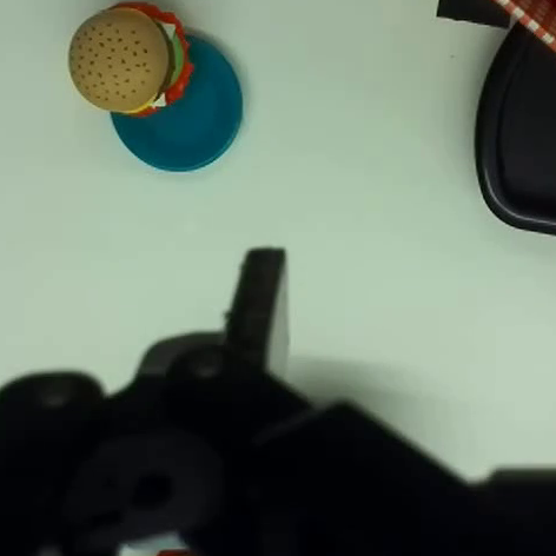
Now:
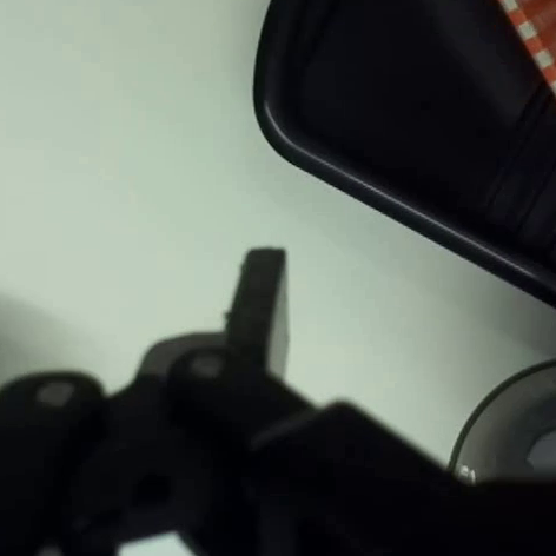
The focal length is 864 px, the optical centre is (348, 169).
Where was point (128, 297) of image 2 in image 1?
[435, 338]
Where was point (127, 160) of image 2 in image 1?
[406, 253]
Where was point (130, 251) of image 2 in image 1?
[426, 309]
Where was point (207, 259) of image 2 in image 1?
[478, 299]
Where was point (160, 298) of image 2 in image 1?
[456, 333]
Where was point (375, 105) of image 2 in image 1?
out of view
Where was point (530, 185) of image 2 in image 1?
out of view
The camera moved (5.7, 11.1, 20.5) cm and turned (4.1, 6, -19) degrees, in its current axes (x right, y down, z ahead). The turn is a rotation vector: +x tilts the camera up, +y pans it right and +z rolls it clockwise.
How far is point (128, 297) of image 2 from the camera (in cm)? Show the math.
In image 1: (435, 338)
Lens distortion: small
Corrected for the turn = (435, 338) rotated by (-4.1, -6, 19) degrees = (276, 406)
Disparity in x = 276 − 128 = 148 px
Pixels from centre = 276 − 348 = -72 px
Depth = (focal length × move right − pixels from centre × move ahead) ÷ disparity = (864 × 5.7 − (-72) × 20.5) ÷ 148 = (4924.8 − (-1476)) ÷ 148 = 6400.8 ÷ 148 = 43.2 cm
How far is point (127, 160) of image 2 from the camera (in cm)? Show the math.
In image 1: (406, 253)
Lens distortion: small
Corrected for the turn = (406, 253) rotated by (-4.1, -6, 19) degrees = (276, 314)
Disparity in y = 314 − 160 = 154 px
Pixels from centre = 314 − 169 = 145 px
Depth = (focal length × move down − pixels from centre × move ahead) ÷ disparity = (864 × 11.1 − 145 × 20.5) ÷ 154 = (9590.4 − 2972.5) ÷ 154 = 6617.9 ÷ 154 = 43.0 cm
